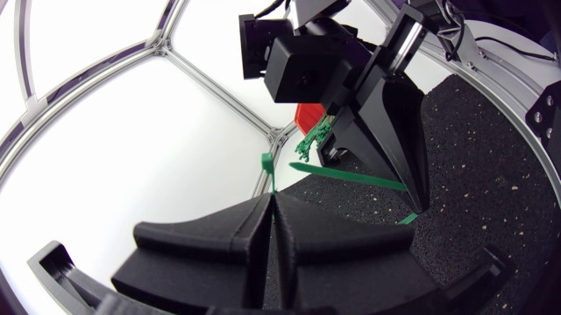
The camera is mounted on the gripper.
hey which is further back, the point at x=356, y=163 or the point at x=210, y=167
The point at x=210, y=167
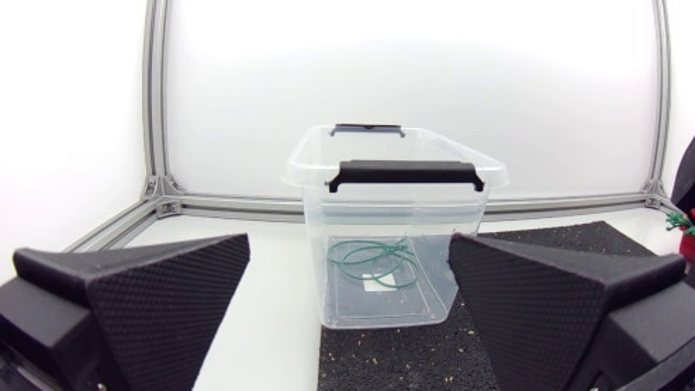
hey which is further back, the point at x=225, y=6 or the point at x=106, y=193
The point at x=225, y=6
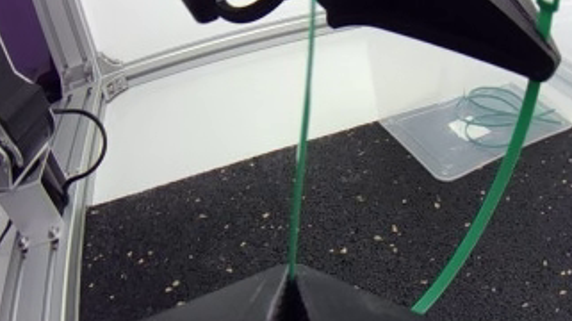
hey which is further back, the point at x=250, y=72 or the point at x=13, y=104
The point at x=250, y=72
